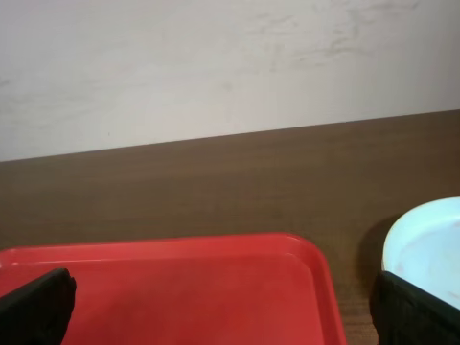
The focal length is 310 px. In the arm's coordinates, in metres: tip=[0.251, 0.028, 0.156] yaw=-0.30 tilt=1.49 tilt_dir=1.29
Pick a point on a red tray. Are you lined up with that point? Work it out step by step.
Red tray: pixel (156, 278)
Spot straight below the gripper: below the image
Error right in the image ≈ -0.099 m
Error up in the image ≈ 0.163 m
Image right, in the arm's axes = (cos(yaw), sin(yaw)) = (cos(-0.30), sin(-0.30)) = (0.955, -0.296)
Image up, in the arm's axes = (-sin(yaw), cos(yaw)) = (0.296, 0.955)
Move = error right * image right + error up * image up = -0.099 * (0.955, -0.296) + 0.163 * (0.296, 0.955) = (-0.046, 0.185) m
New position = tip + move = (0.251, 0.028) + (-0.046, 0.185) = (0.205, 0.213) m
Distance to move = sqrt((-0.046)^2 + 0.185^2) = 0.191 m
Lined up (within 0.02 m)? 0.191 >= 0.02, so no
